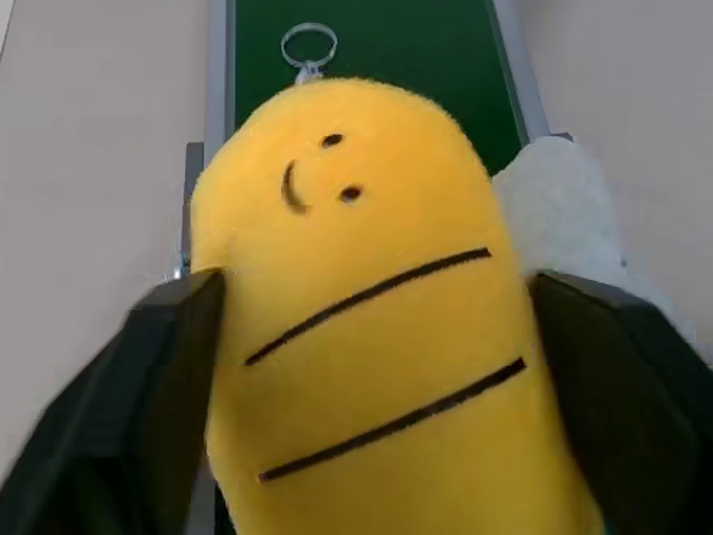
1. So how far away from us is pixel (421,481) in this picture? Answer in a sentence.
It's roughly 0.084 m from the lens.
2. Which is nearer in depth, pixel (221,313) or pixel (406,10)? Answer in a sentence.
I'd say pixel (221,313).
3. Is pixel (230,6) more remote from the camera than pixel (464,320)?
Yep.
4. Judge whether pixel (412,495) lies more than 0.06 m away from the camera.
Yep.
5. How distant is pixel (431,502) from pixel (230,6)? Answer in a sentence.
It comes to 0.160 m.
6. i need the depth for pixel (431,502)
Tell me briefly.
Around 0.084 m.
